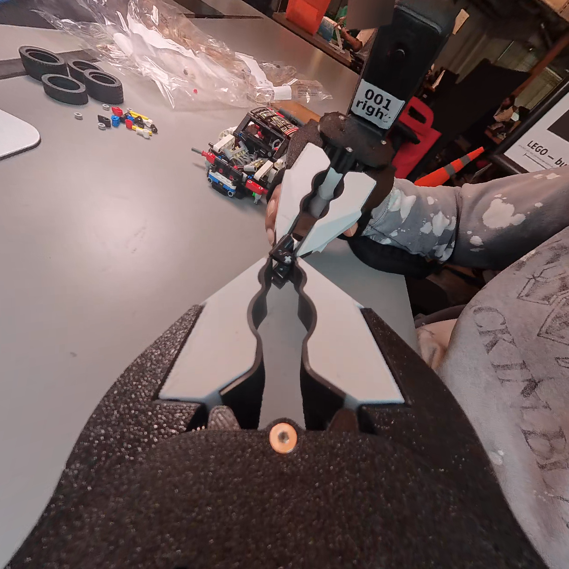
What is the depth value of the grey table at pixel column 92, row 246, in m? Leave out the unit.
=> 0.209
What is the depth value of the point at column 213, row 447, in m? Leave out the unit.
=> 0.050
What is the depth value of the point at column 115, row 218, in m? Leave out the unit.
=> 0.234
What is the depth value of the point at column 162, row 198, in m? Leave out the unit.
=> 0.273
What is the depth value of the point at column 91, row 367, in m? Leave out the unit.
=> 0.161
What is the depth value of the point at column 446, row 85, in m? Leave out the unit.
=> 3.513
